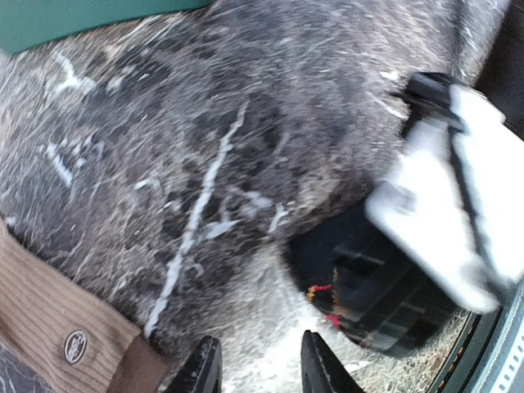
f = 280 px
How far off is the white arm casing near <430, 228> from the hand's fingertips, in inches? 2.8 inches
